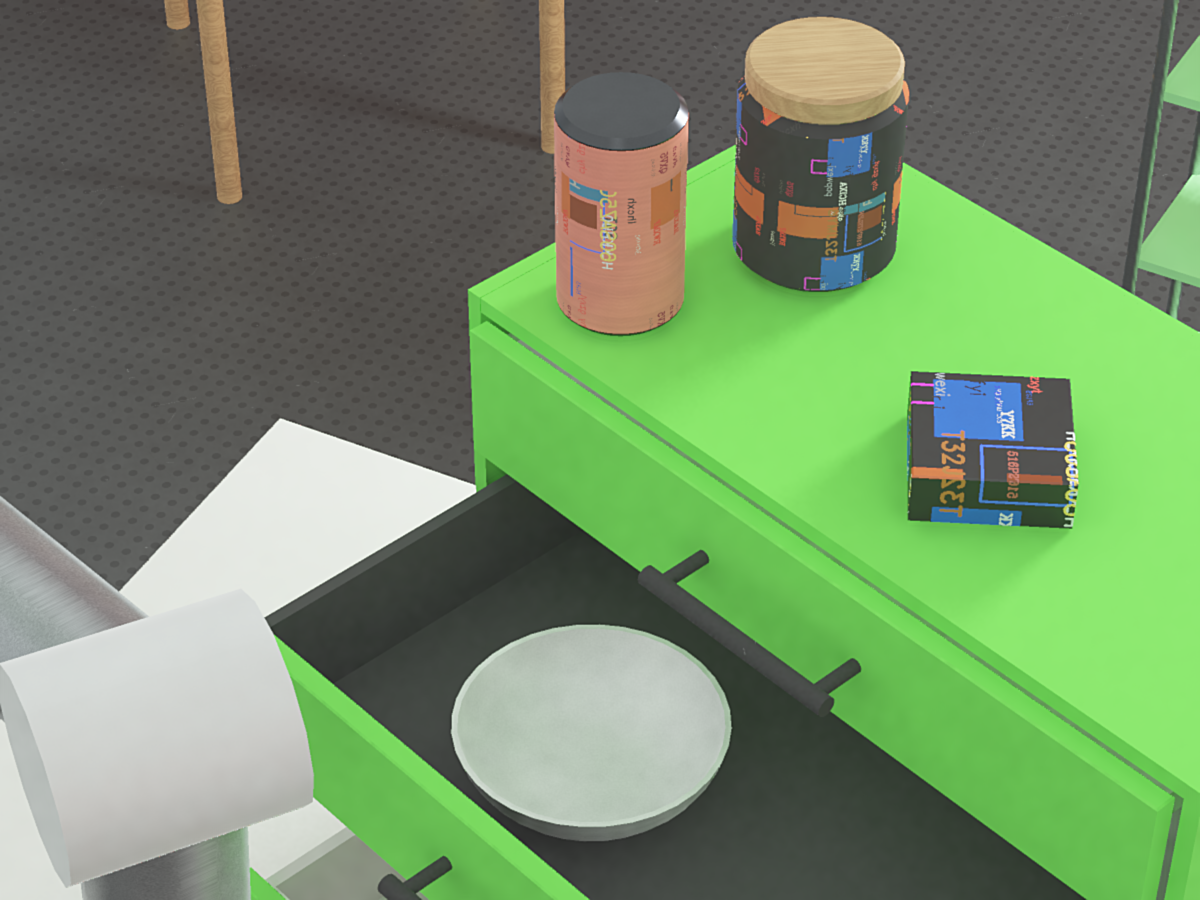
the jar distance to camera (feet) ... 4.7
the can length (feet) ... 0.4
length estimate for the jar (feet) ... 0.5
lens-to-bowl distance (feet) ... 5.0
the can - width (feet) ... 0.2
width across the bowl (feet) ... 0.5
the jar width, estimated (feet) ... 0.3
